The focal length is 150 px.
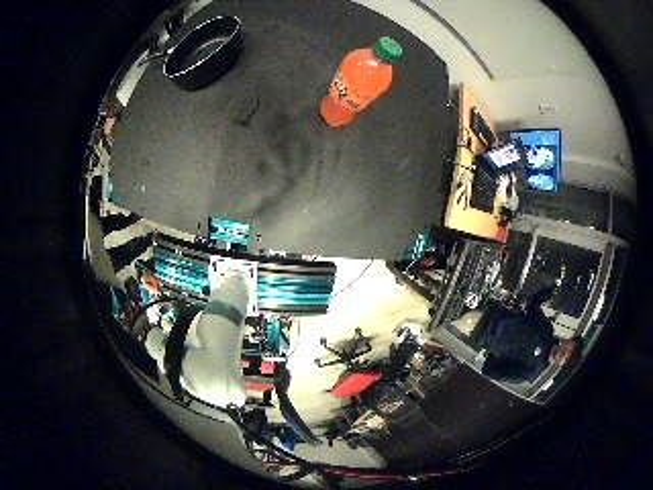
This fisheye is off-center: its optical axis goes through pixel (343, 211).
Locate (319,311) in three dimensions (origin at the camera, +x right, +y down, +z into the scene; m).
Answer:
(-0.120, 0.364, 0.449)

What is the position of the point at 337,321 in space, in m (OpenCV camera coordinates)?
(-0.154, 1.055, 1.168)

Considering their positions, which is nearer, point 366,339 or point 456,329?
point 456,329

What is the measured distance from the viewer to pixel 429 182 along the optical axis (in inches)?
18.19

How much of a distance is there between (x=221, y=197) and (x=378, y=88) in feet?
1.134

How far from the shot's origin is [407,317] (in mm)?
1482

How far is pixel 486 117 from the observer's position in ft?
2.255

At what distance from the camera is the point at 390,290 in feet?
4.446

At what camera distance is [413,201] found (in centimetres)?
43.6

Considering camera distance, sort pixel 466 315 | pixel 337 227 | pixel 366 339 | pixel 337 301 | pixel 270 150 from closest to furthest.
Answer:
pixel 270 150 < pixel 337 227 < pixel 466 315 < pixel 337 301 < pixel 366 339

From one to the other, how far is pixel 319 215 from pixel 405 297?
1577 mm

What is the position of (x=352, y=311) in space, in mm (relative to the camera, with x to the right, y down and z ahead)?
(-27, 968, 1215)

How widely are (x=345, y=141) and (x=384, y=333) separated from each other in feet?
6.343

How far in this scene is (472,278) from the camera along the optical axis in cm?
55.0

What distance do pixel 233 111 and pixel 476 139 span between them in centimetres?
95.3

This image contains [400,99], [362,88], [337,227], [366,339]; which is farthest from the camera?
[366,339]

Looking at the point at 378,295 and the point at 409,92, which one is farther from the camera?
the point at 378,295

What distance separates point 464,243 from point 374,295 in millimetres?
1067

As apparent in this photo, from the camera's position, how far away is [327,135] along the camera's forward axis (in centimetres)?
32.8

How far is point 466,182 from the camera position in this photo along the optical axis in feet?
1.919

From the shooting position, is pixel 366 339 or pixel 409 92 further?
pixel 366 339

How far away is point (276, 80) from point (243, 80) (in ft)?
0.262

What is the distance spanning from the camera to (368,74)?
0.159m
